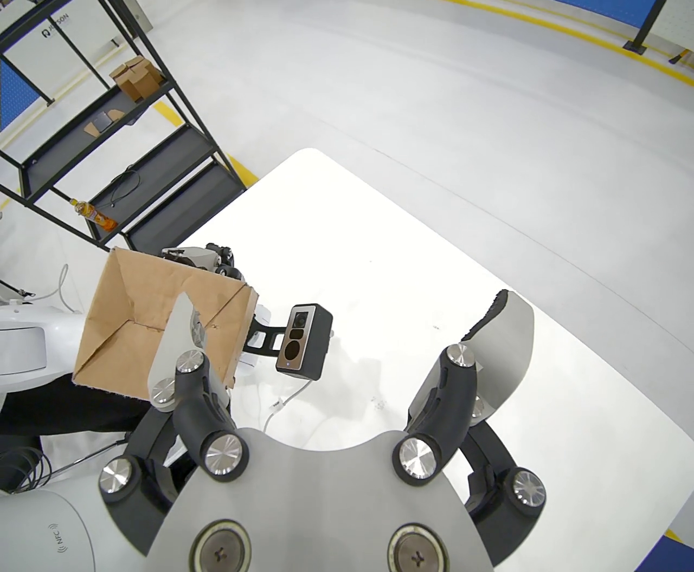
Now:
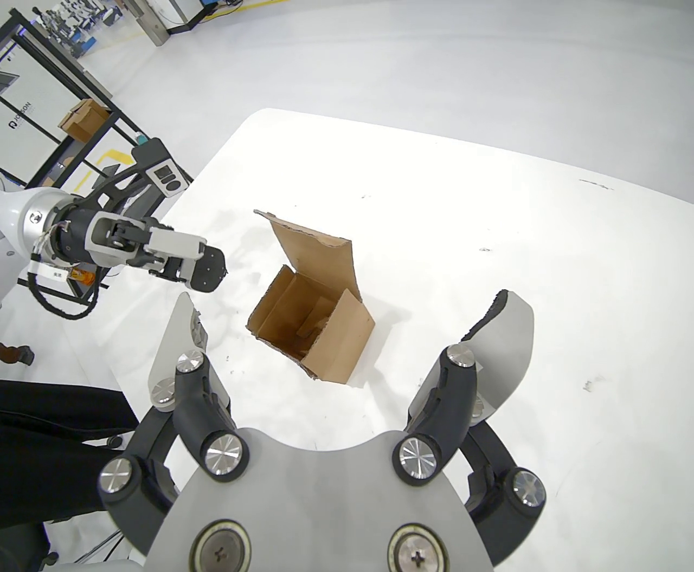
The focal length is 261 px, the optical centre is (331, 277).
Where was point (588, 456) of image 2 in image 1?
[456, 464]
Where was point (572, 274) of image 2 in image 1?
hidden
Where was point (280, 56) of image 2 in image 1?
[331, 46]
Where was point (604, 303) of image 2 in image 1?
hidden
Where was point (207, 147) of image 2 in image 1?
[240, 119]
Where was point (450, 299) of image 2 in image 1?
[409, 352]
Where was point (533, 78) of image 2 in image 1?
[551, 150]
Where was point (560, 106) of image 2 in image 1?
[564, 183]
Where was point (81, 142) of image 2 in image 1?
[130, 100]
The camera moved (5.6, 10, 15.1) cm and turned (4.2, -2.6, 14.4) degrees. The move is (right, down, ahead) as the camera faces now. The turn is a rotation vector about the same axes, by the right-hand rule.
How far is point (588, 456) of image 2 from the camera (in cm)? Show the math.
Same point in image 1: (456, 464)
Lens distortion: too large to triangulate
Estimated depth ≈ 19.3 cm
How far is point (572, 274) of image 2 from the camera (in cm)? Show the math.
Same point in image 1: hidden, so can't triangulate
Estimated depth ≈ 24.9 cm
